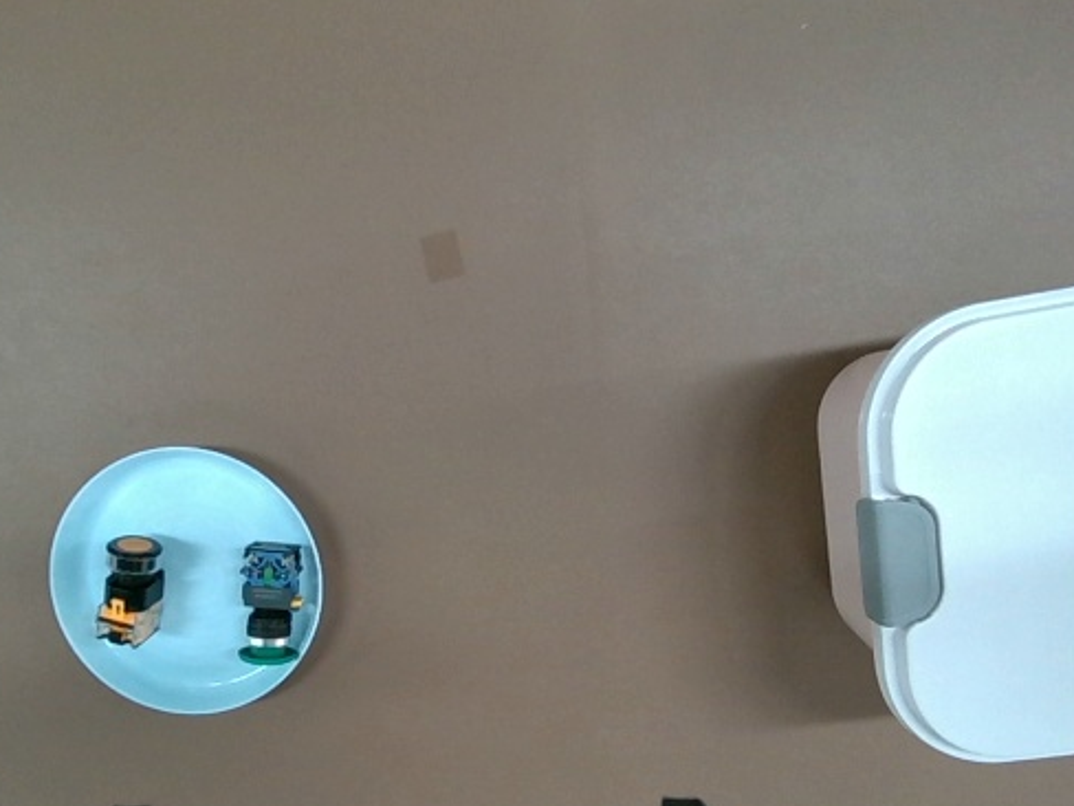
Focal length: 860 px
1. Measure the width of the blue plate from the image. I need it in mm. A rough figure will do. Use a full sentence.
The blue plate is approximately 183 mm in width.
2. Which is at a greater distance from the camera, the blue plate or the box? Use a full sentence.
Of the two, the blue plate and the box, the farther is the blue plate.
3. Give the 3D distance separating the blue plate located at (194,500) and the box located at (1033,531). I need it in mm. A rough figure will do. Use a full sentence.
The distance of the blue plate from the box is about 490 mm.
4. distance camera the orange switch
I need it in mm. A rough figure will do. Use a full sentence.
The depth at the orange switch is 552 mm.
